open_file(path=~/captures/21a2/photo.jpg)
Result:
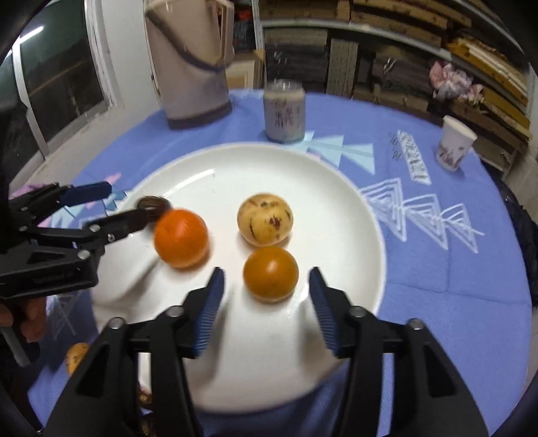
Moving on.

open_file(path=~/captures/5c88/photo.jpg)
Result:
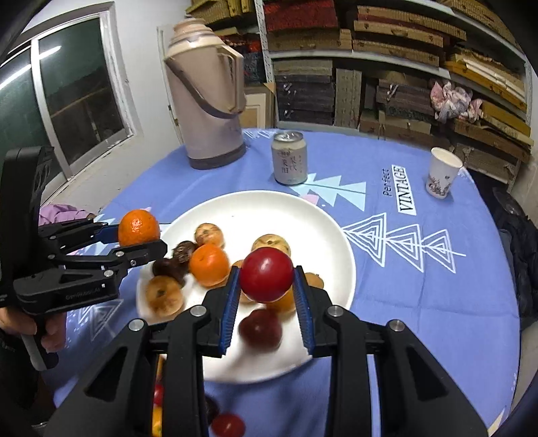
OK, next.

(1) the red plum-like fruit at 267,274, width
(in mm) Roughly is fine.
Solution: I'd put it at 30 millimeters.
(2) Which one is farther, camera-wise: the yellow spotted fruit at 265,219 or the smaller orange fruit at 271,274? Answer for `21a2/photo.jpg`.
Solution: The yellow spotted fruit is further away.
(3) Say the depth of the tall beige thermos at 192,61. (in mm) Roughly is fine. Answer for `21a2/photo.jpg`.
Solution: Maybe 265 millimeters.
